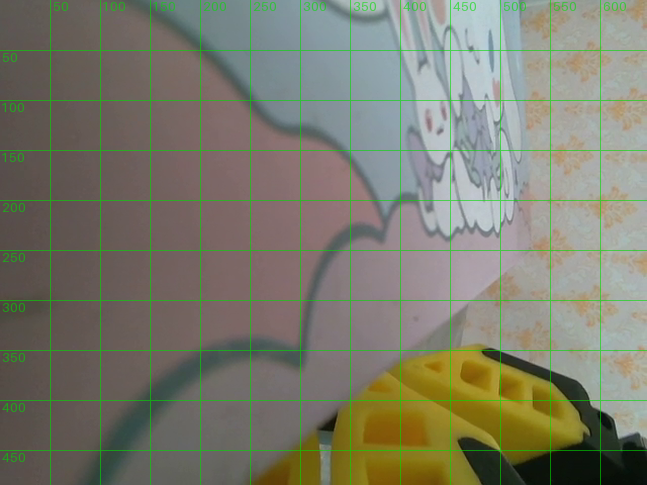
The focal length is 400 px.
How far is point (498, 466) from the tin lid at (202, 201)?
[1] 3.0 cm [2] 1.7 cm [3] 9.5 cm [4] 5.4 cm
4

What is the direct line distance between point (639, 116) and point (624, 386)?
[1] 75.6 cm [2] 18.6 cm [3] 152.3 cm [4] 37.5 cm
4

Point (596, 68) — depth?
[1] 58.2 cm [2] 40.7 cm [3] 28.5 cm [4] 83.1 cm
1

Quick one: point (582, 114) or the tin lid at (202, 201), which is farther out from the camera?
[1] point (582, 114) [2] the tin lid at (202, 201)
1

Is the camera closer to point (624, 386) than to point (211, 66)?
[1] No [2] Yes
1

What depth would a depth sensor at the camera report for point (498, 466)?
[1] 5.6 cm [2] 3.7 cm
1

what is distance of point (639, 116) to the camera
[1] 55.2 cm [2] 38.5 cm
1

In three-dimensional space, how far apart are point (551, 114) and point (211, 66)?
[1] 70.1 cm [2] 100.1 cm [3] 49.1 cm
1

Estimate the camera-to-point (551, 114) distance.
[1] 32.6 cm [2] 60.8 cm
2

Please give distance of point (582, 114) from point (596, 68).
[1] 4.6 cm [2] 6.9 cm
2

